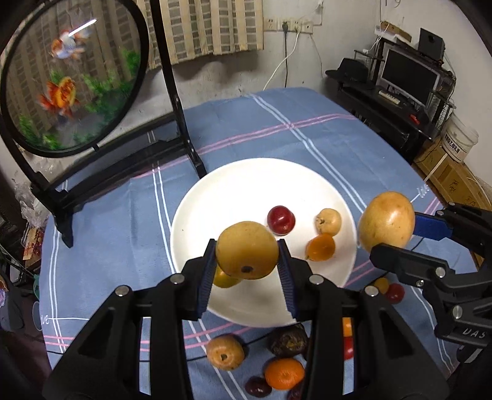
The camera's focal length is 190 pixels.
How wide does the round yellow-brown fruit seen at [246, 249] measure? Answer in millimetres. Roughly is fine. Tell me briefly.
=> That'd be about 37 millimeters.
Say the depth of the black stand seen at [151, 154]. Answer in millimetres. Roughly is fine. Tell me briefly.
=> 335 millimeters, roughly.
